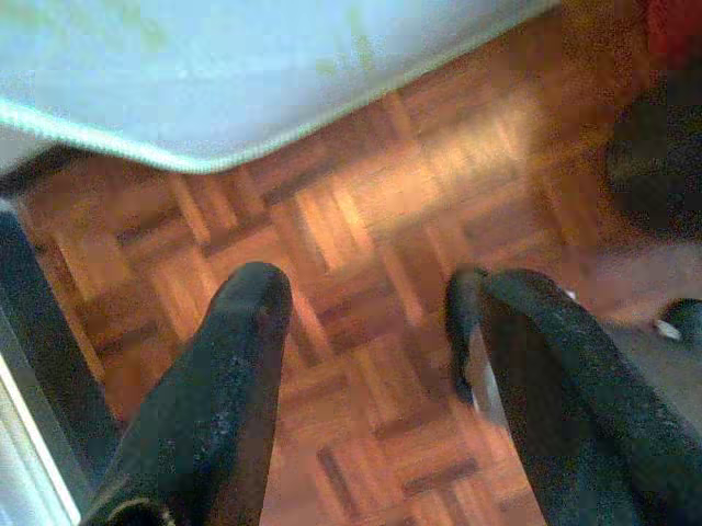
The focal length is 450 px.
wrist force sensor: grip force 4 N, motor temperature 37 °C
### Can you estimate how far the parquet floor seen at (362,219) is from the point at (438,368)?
24.2 centimeters

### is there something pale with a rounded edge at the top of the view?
yes, there's a big pale thing with a rounded edge up there.

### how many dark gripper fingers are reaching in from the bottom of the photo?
two

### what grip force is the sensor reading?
4 N

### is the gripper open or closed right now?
open

